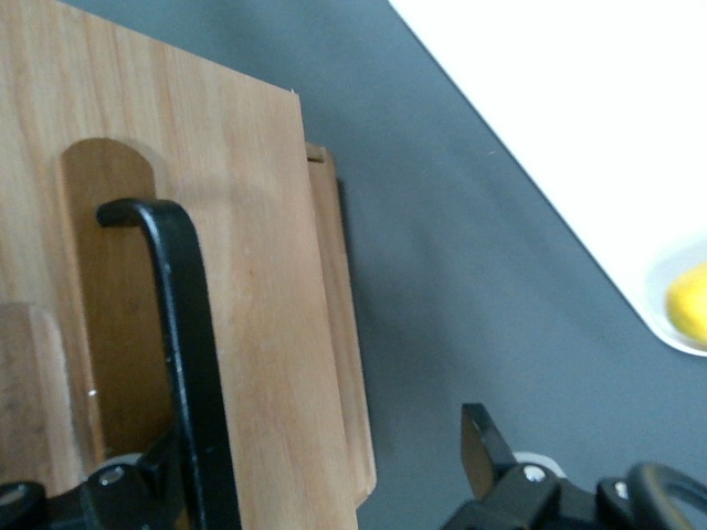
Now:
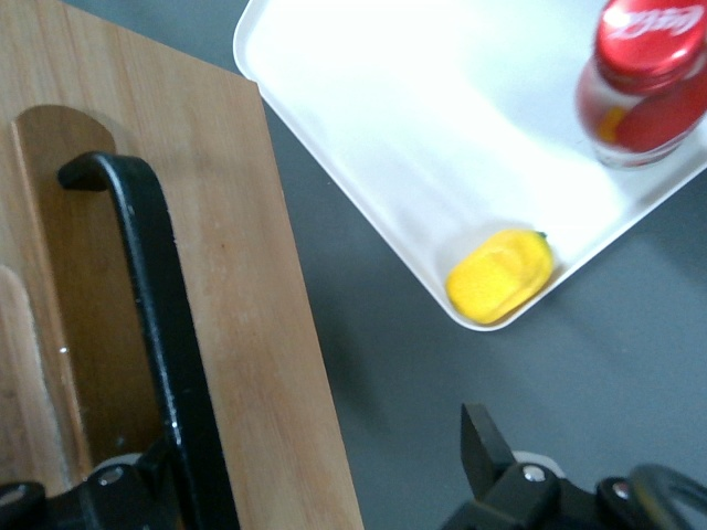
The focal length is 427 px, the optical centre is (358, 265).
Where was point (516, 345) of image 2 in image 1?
out of view
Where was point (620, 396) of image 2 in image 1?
out of view
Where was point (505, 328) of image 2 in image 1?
out of view
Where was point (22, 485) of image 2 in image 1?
on the gripper
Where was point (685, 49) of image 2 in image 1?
out of view
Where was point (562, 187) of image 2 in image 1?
out of view
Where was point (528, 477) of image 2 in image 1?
on the gripper
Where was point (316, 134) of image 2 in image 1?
[490, 88]
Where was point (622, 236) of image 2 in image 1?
out of view
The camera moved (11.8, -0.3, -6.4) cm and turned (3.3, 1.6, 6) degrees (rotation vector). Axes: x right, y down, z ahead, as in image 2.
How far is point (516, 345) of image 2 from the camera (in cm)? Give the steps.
Match in image 1: out of view, so can't triangulate
Estimated depth ~ 32.5 cm
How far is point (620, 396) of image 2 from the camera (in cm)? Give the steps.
Match in image 1: out of view, so can't triangulate
Estimated depth ~ 29.3 cm
